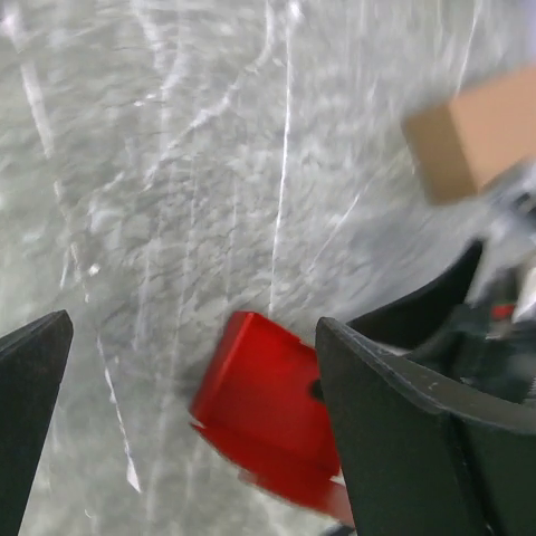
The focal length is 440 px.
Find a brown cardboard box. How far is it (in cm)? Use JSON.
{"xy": [504, 123], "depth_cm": 41.0}
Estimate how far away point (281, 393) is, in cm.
34.3
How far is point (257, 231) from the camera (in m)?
0.343
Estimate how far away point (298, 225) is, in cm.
36.1
